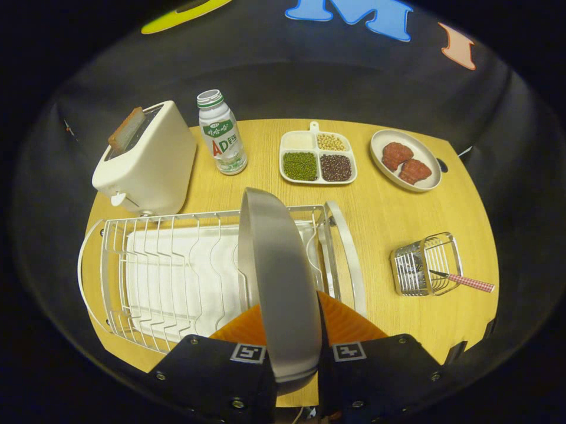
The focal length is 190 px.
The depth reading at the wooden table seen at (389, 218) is 34.0 centimeters.
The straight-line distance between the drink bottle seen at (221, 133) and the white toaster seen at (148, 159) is 12.5 centimeters.
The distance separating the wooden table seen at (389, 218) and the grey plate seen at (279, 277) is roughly 33.3 centimeters.
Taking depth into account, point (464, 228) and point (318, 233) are 39.0 centimeters apart.
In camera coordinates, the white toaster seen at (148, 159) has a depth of 22.5 centimeters.
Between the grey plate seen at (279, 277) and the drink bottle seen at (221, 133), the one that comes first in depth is the grey plate.
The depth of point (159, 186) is 26.4 centimeters.
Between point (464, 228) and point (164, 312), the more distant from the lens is point (464, 228).
